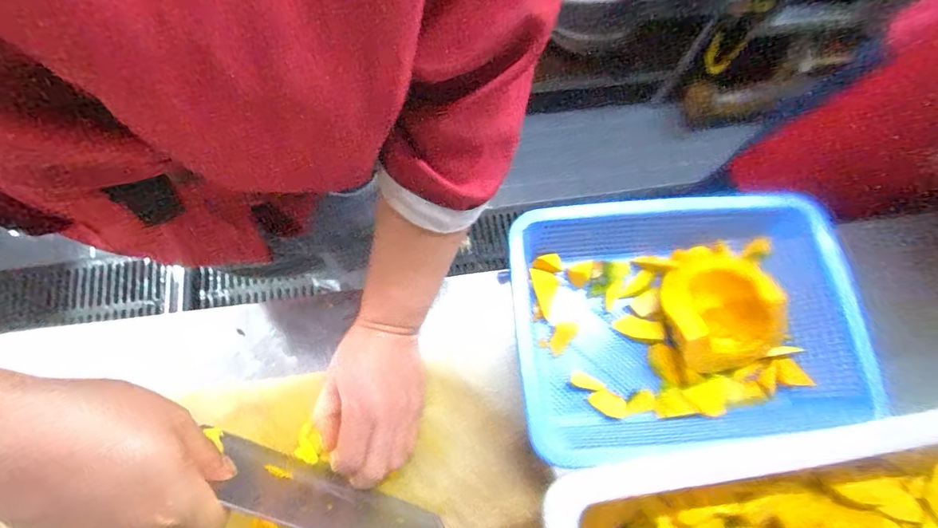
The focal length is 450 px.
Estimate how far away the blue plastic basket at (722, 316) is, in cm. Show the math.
Edges: (516, 339), (872, 342)
Physical size ≈ 34.8 cm
Apparent size = √((872 - 516)² + (342 - 339)²) = 356 px
Depth = focal length · physical size / apparent size = 450 · 34.8 / 356 = 44.0 cm
